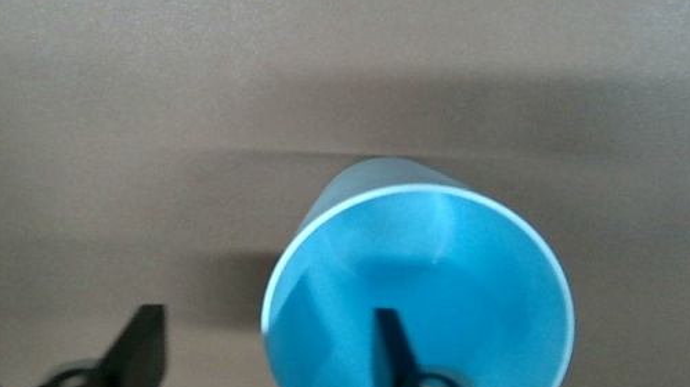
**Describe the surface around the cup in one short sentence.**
The surface is plain and greyish-brown, with soft shadows across it.

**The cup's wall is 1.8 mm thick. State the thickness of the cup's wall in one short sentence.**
The cup's wall is 1.8 mm thick.

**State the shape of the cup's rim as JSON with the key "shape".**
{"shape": "round"}

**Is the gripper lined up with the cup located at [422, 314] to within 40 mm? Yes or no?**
No.

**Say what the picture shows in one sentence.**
A cup with a bright blue inside is seen from above against a plain greyish-brown surface, with two dark gripper fingers at the bottom edge.

